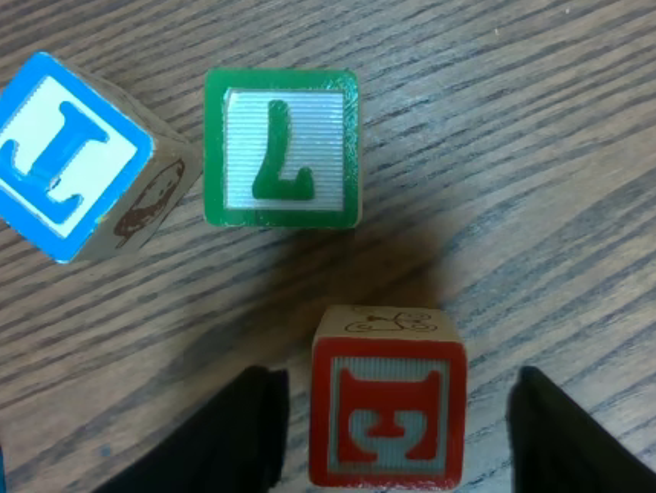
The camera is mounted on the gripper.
Please indicate whether the green-lettered cube at column 282, row 178 is to the right or left of the gripper jaws in the image.
Answer: left
vertically in the picture, does the green-lettered cube at column 282, row 178 go down or up to reach the bug-picture cube at column 387, row 352?
Answer: down
In terms of the image's left and right, which way does the green-lettered cube at column 282, row 178 go to reach the bug-picture cube at column 387, row 352?
Answer: right
